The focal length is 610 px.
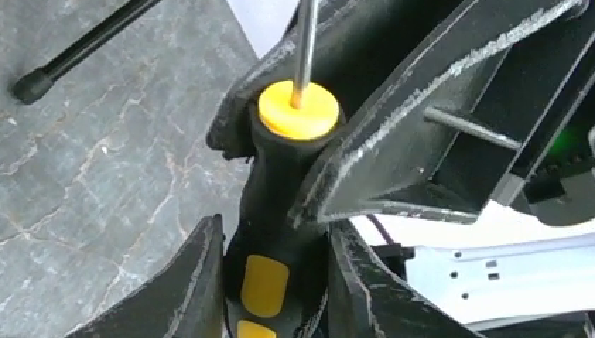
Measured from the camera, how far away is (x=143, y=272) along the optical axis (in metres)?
0.469

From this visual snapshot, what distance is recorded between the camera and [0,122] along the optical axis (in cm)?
40.1

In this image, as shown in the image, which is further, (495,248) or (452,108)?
(495,248)

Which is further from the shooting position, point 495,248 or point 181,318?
point 495,248

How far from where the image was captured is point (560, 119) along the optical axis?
16.8cm

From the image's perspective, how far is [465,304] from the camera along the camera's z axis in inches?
19.12

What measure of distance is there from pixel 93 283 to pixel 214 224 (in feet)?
1.048

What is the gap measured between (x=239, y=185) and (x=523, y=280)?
27.9 centimetres

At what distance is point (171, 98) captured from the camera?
0.567m

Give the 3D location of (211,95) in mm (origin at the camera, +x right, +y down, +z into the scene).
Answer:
(-88, -75, 625)

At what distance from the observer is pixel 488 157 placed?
159 mm

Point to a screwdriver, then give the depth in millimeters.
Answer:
(274, 176), 114 millimeters

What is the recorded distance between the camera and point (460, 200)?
162mm

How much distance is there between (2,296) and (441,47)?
1.088 ft

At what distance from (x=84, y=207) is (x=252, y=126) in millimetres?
360

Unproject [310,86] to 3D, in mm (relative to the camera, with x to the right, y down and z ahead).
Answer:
(2, -16, 117)

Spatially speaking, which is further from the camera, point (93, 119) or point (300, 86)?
point (93, 119)

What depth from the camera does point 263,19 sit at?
29.13 inches
